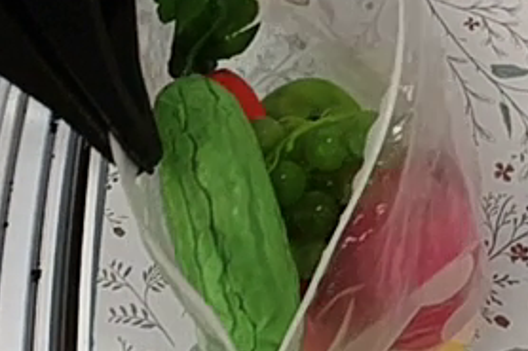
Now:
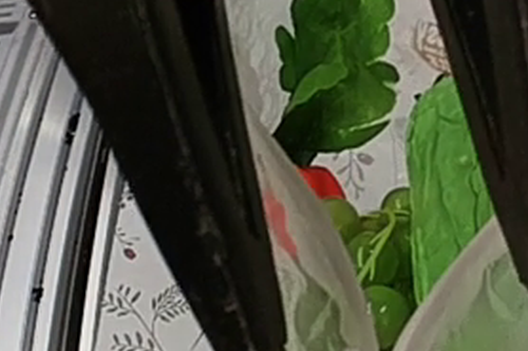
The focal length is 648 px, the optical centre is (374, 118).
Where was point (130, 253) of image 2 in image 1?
[119, 231]
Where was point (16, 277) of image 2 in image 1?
[14, 261]
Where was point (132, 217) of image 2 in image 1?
[119, 197]
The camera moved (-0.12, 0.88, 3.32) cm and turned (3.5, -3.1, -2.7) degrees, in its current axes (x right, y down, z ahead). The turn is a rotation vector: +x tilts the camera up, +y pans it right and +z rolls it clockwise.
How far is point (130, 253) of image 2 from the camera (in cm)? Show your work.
In image 1: (119, 231)
Lens distortion: too large to triangulate
Estimated depth: about 36.2 cm
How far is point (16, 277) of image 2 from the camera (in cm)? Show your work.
In image 1: (14, 261)
Lens distortion: too large to triangulate
Estimated depth: about 34.8 cm
